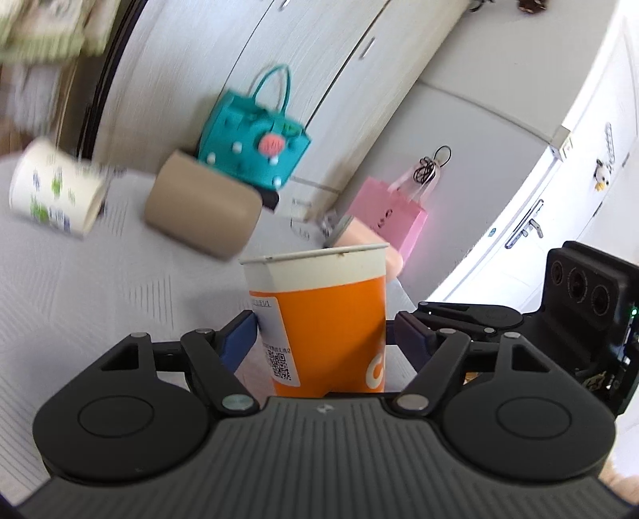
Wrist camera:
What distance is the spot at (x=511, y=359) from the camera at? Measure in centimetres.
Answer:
7.4 centimeters
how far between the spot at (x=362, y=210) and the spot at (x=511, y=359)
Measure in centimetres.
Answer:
106.6 centimeters
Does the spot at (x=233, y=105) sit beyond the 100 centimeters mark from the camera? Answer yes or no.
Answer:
No
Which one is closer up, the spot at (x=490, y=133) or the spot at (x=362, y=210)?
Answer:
The spot at (x=490, y=133)
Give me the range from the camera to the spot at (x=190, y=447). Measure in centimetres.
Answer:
4.3 centimeters
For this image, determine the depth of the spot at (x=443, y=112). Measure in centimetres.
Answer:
101.1 centimeters
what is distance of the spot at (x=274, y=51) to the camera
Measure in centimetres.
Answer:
77.8 centimeters
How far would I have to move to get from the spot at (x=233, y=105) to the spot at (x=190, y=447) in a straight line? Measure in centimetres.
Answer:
83.7 centimeters
